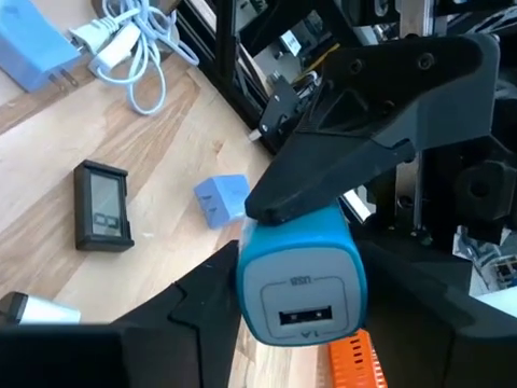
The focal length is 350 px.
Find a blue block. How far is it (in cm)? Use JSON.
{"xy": [222, 199], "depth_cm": 33.2}
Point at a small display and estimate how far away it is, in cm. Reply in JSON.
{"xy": [99, 205], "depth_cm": 24.2}
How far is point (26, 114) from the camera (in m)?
0.243
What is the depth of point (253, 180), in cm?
44.6
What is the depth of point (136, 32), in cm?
32.9
